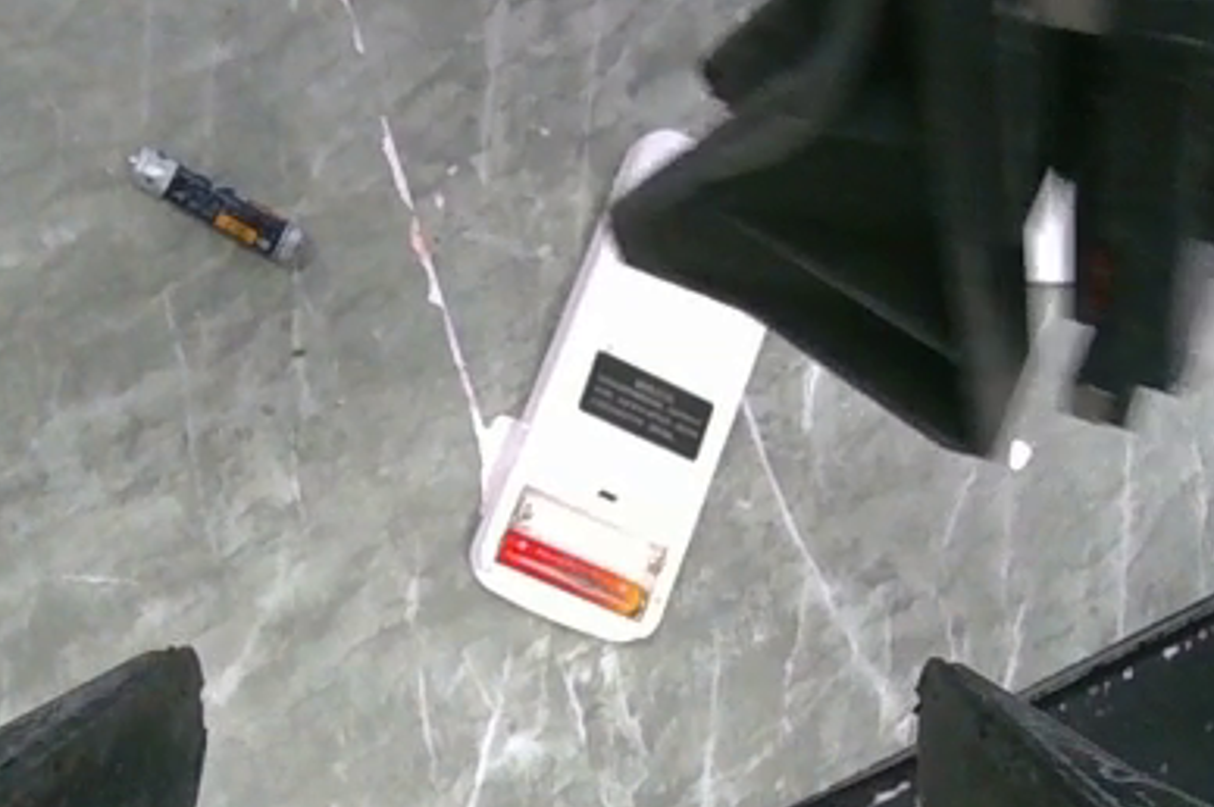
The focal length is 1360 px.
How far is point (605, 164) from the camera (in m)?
0.37
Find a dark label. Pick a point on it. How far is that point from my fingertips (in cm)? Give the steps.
Where the fingertips would meet: at (554, 684), depth ≈ 14.9 cm
Dark label: at (655, 408), depth ≈ 36.0 cm
Forward = object depth - fingertip depth = 36.0 - 14.9 = 21.1 cm
Right of the fingertips ≈ 1.8 cm
Down from the fingertips ≈ -4.8 cm
Total distance = √(forward² + right² + down²) = √(21.1² + 1.8² + (-4.8)²) = 21.7 cm
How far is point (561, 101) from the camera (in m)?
0.37
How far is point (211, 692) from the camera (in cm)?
33.0
